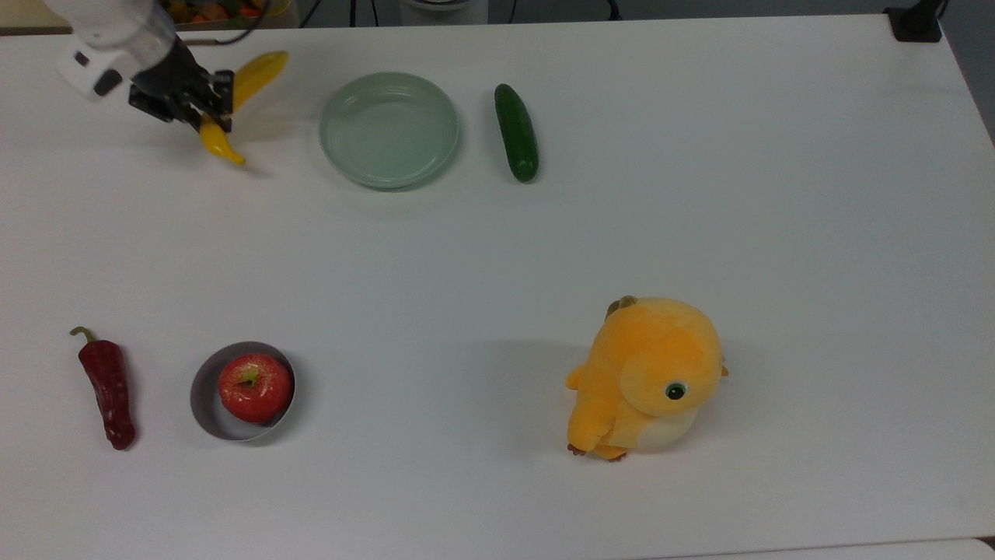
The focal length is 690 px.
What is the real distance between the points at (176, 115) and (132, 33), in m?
0.186
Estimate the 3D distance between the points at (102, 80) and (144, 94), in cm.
12.8
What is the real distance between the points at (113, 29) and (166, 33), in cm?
6.0
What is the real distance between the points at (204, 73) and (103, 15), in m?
0.162
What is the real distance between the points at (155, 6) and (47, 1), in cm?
10.1
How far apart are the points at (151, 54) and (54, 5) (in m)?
0.101
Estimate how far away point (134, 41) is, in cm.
72.2
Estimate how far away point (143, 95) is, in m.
0.858
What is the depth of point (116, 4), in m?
0.683
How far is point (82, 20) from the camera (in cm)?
68.2
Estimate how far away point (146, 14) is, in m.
0.722
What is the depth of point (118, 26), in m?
0.702
